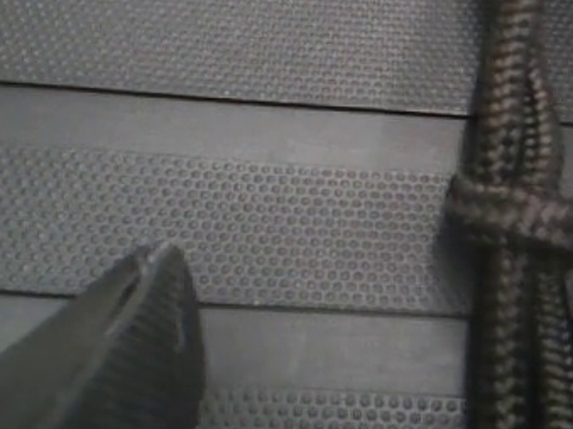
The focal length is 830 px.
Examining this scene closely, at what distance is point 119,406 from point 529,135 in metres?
0.07

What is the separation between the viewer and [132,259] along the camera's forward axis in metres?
0.11

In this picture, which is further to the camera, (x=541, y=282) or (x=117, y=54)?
(x=117, y=54)

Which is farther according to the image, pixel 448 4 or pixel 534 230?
pixel 448 4

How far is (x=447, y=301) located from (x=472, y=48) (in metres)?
0.05

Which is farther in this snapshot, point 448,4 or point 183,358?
point 448,4

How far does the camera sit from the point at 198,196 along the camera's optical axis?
13.3cm

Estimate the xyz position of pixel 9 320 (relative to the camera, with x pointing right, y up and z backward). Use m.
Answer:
(-0.040, -0.015, -0.129)

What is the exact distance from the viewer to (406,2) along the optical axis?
14.7cm

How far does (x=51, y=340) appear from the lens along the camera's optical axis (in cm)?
9.4

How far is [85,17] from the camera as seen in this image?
0.15m

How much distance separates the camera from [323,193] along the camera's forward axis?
0.13m

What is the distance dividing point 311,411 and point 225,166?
40 mm

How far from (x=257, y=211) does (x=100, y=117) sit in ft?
0.10

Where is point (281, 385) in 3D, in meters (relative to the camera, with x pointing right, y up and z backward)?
(0.000, -0.024, -0.123)

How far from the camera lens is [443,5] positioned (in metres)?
0.15

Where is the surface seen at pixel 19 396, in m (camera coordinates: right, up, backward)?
(-0.024, -0.016, -0.082)

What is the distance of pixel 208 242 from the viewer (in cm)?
13.0

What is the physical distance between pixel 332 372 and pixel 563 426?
0.03 metres

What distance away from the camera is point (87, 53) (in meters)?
0.14
